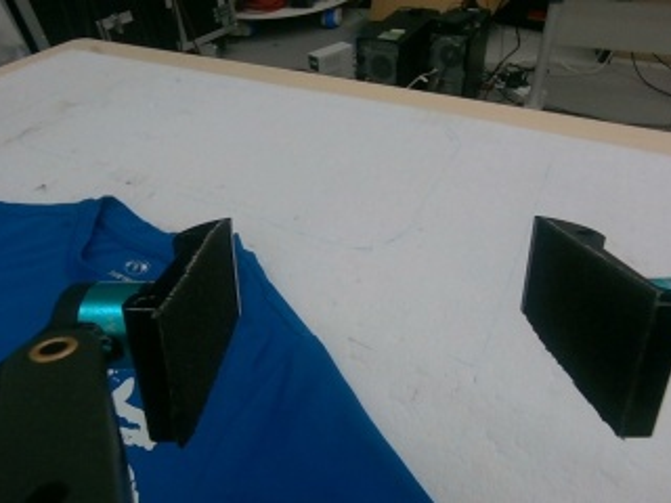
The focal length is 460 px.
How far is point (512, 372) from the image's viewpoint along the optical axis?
0.222m

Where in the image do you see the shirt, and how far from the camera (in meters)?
[26, 260], 0.306 meters

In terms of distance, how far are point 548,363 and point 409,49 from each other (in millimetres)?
1562

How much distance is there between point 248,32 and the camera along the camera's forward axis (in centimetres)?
246.3

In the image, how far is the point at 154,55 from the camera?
60.8 cm

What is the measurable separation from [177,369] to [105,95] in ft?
1.760

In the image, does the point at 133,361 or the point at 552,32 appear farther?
the point at 552,32

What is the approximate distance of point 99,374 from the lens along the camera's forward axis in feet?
0.200

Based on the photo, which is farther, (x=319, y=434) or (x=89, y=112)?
(x=89, y=112)

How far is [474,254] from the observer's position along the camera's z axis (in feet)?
0.931

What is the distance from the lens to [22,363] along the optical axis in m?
0.063

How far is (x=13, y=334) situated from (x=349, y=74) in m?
1.980

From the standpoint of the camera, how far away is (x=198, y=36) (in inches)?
83.95

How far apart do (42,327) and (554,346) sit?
27.0cm

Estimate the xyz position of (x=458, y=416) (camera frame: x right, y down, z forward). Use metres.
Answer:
(0.056, 0.075, 0.208)

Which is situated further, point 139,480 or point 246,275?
point 246,275

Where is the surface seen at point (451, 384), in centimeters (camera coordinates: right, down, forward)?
(5.6, 6.4, 22.0)

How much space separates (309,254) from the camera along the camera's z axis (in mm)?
294
